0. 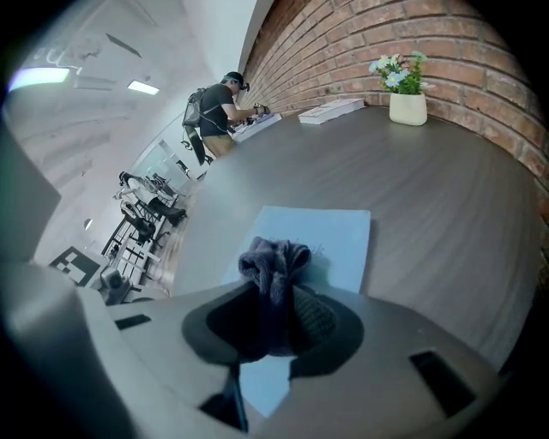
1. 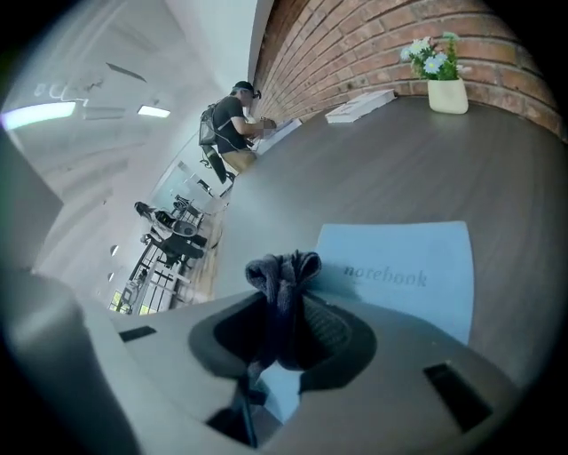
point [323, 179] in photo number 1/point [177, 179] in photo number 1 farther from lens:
point [177, 179] in photo number 1
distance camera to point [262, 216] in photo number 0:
20cm
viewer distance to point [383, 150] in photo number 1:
19cm
